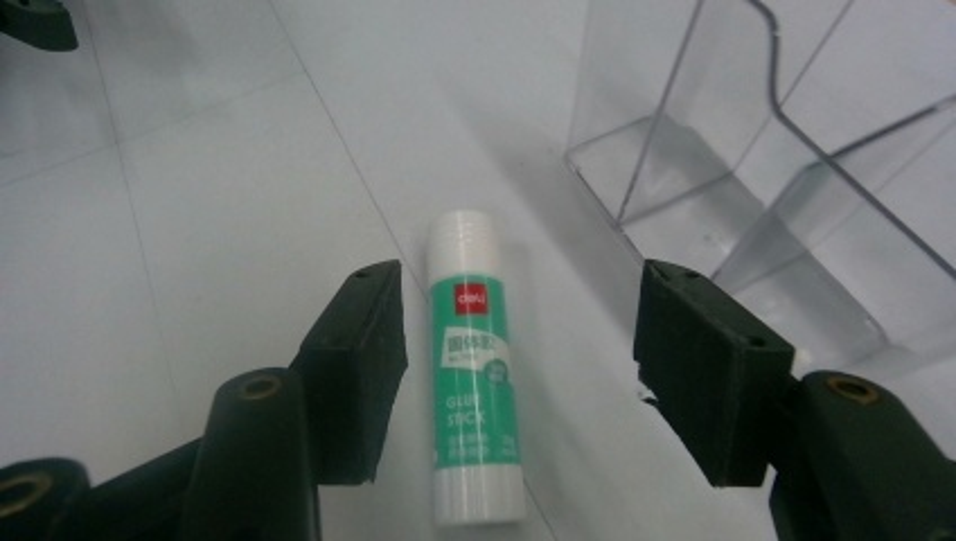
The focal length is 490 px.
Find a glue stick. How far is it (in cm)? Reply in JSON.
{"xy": [479, 479], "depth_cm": 12.5}
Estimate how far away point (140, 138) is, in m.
0.222
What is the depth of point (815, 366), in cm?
15.9
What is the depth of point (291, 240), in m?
0.192
